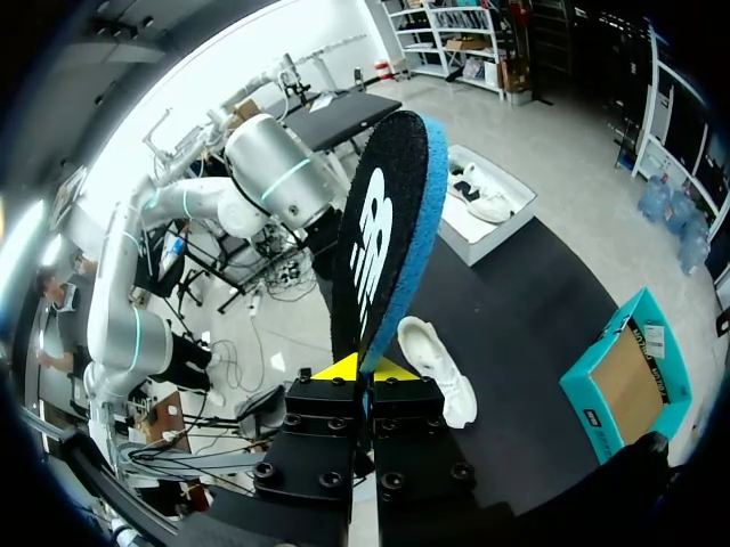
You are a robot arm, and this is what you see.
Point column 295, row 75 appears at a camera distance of one hundred five centimetres.
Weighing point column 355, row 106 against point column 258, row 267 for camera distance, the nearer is point column 355, row 106.
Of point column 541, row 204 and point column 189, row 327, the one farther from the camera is point column 189, row 327.
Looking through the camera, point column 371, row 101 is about one hundred fifty centimetres away.
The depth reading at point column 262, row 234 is two hundred eleven centimetres.
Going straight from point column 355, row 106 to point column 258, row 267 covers one hundred fifty-four centimetres.
